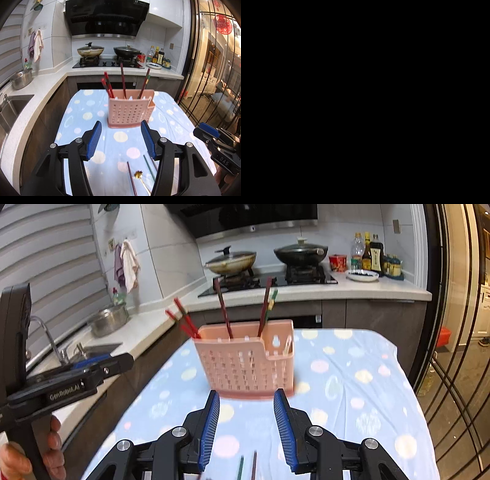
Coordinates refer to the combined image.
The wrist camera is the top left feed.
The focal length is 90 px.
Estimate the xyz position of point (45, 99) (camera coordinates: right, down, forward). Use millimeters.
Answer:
(-428, 13, 400)

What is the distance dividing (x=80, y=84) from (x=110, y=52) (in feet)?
2.309

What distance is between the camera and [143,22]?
40.07 inches

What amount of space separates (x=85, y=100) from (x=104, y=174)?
395 millimetres

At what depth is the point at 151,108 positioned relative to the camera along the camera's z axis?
13.65 inches

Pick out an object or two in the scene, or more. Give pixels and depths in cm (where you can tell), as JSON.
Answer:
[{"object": "sink", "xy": [10, 108]}, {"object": "steel bowl", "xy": [21, 78]}, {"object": "white counter", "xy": [45, 84], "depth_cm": 50.9}, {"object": "spoon", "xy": [139, 175], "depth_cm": 20.6}, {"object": "pink perforated utensil basket", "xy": [130, 108], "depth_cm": 32.3}, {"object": "blue dotted cloth", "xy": [84, 114], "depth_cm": 41.2}]

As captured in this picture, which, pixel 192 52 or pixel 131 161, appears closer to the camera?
pixel 131 161

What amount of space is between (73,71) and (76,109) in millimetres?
474

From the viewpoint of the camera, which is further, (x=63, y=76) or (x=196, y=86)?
(x=196, y=86)

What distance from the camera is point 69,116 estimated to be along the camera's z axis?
0.386 meters

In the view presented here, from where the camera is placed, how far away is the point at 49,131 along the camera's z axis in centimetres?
42.6

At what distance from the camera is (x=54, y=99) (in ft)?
1.756

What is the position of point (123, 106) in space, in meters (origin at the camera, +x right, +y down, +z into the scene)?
(0.007, 0.030, 0.310)

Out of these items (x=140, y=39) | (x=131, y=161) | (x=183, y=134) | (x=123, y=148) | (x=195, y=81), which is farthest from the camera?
(x=195, y=81)

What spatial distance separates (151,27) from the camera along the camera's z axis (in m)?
1.075

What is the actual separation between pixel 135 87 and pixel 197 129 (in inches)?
33.78

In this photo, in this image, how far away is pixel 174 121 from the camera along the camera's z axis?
42.1 cm

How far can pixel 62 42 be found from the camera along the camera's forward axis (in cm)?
76.1
